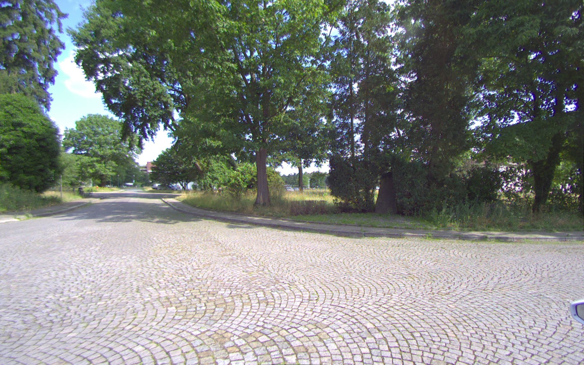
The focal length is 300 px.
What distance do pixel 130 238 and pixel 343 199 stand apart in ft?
37.0

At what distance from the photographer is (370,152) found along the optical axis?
1681 centimetres

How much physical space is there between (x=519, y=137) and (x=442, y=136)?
4.83m

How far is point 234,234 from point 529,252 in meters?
7.72

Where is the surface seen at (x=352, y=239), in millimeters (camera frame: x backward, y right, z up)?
(-8953, 1740, -1570)

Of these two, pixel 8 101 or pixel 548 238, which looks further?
pixel 8 101

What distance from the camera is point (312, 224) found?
11.5 metres

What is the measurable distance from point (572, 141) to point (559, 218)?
3.61 meters

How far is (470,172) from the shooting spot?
15.4 metres

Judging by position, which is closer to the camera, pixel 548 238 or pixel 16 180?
pixel 548 238

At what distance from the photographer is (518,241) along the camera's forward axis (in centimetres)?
885

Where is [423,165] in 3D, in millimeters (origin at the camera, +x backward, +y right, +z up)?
(-17156, 7412, 1045)

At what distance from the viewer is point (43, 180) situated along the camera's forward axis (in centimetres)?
2031

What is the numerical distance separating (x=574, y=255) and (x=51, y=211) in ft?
70.3

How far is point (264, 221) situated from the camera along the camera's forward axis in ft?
41.9

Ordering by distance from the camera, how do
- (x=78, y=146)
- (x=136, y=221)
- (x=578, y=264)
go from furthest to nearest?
(x=78, y=146) > (x=136, y=221) > (x=578, y=264)

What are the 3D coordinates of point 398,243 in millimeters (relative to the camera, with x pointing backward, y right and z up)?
(-8364, 2926, -1580)

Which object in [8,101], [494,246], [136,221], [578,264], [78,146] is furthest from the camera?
[78,146]

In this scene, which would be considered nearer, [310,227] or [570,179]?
[310,227]

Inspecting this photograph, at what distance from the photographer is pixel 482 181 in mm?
14924

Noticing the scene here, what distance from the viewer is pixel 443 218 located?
1199 cm

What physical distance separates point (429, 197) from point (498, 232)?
4.42 meters

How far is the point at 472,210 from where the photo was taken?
12403 mm
